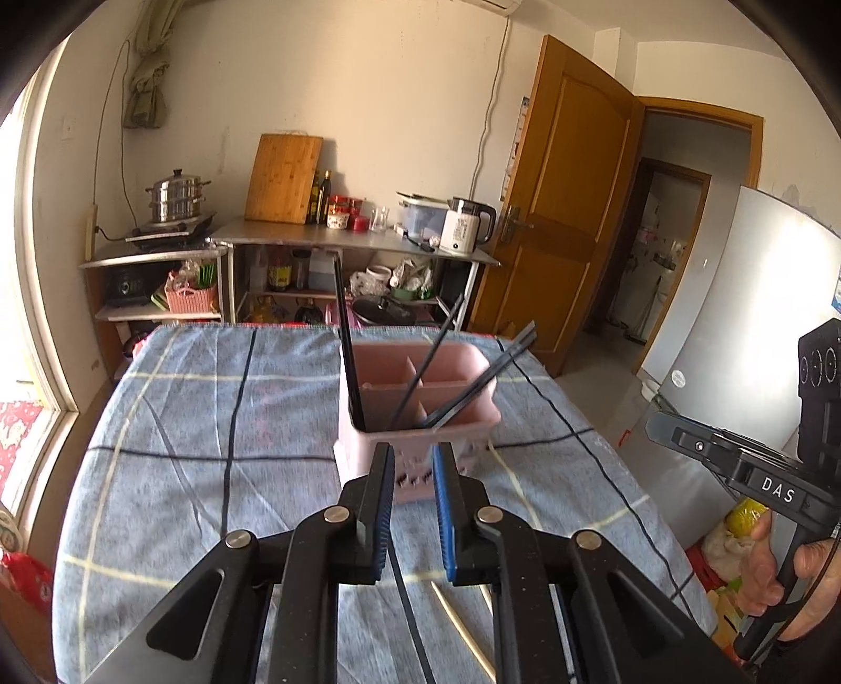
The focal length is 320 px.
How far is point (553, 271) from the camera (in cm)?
155.0
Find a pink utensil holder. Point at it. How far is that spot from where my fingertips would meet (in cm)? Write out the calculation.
Where the fingertips would meet: at (416, 452), depth ≈ 13.1 cm
Pink utensil holder: at (387, 366), depth ≈ 32.8 cm
Ahead = object depth − fingertip depth = 32.8 − 13.1 = 19.7 cm
Right of the fingertips ≈ -3.0 cm
Down from the fingertips ≈ -3.6 cm
Total distance = √(ahead² + right² + down²) = √(19.7² + (-3.0)² + (-3.6)²) = 20.2 cm
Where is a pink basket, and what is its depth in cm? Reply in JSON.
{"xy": [188, 300], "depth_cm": 101.1}
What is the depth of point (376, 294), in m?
1.498
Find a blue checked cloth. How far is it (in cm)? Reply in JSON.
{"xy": [185, 404], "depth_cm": 35.1}
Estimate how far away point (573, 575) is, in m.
0.060
